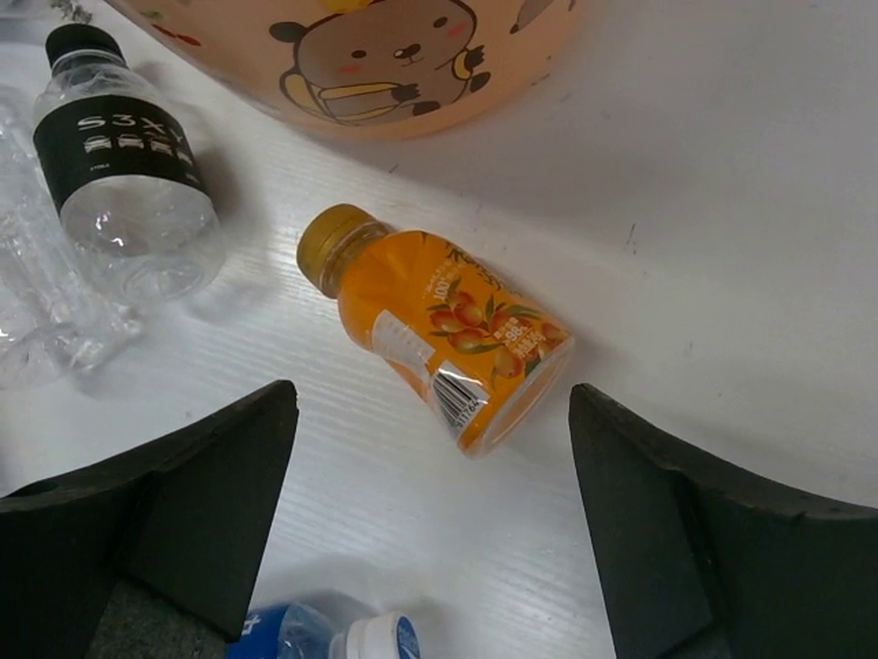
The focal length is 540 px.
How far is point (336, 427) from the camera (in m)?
0.259
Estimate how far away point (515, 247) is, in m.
0.250
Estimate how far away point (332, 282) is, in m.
0.225
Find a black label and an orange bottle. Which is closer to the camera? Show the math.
Black label: pixel (96, 137), depth ~ 21.7 cm
Orange bottle: pixel (473, 346), depth ~ 18.6 cm
Compare the depths: 18.6 < 21.7
Closer to the camera: orange bottle
